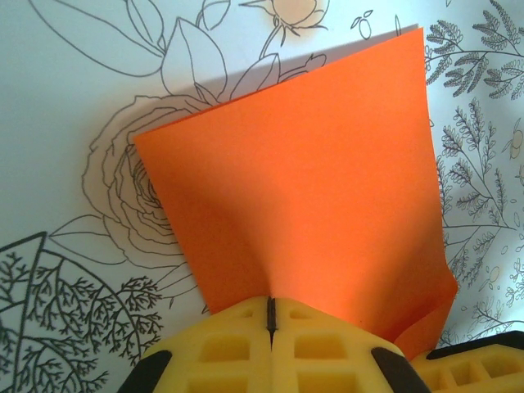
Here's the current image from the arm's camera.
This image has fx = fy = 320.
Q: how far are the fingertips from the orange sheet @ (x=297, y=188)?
3.8 centimeters

